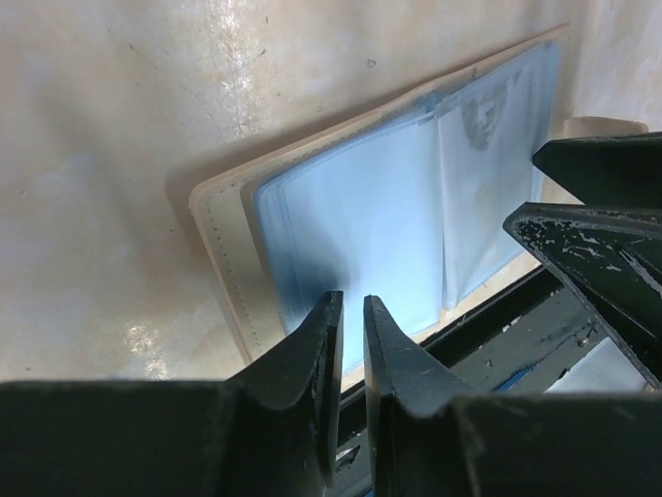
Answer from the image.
Question: what depth is the point at x=146, y=141 at
Answer: 102mm

Question: How far apart, point to point, are the point at x=543, y=96 and the point at x=56, y=357?
Answer: 189mm

Question: Tell me the distance from the viewpoint to the point at x=632, y=276.
Answer: 138mm

Question: Which is closer to the camera if you compare the point at x=288, y=333 and the point at x=543, y=96?
Answer: The point at x=288, y=333

Question: Quick check: how far is the point at x=632, y=276 from the point at x=52, y=321?
Answer: 166mm

Question: The point at x=605, y=290 or the point at x=56, y=357, farther from camera?
Answer: The point at x=605, y=290

